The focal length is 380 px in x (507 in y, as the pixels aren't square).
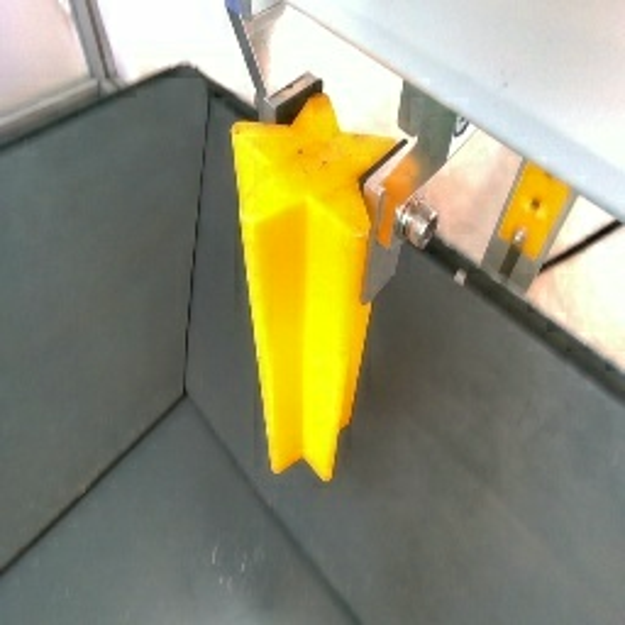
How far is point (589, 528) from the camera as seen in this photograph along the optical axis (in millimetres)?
226

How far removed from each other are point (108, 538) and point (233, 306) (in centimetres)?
18.0

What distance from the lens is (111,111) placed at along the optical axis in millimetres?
337

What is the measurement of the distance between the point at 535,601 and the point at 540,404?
0.092 metres

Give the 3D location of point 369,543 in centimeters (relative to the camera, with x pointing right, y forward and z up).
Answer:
(4.8, 28.4, -12.7)

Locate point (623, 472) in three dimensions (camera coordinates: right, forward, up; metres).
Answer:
(0.184, 0.220, -0.068)

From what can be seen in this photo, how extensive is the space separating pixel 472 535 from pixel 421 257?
0.147m

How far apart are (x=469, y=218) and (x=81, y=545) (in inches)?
16.79

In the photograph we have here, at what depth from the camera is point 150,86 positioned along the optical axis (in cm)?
35.7

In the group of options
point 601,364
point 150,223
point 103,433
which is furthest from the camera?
point 150,223

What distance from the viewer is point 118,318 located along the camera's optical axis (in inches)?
13.46

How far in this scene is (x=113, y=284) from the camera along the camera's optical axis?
0.340 m

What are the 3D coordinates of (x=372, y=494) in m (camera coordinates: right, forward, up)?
(0.050, 0.285, -0.100)

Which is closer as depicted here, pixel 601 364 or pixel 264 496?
pixel 601 364

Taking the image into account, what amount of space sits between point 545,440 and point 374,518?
122mm

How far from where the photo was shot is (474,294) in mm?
261

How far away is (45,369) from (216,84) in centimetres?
25.9

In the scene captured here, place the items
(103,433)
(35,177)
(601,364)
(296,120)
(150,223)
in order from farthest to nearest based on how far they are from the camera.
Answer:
(150,223) → (103,433) → (35,177) → (601,364) → (296,120)

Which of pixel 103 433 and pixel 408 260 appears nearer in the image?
pixel 408 260

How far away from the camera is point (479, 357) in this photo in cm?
25.8

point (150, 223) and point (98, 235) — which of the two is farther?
point (150, 223)

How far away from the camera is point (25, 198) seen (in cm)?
30.3

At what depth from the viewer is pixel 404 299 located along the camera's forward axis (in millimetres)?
284
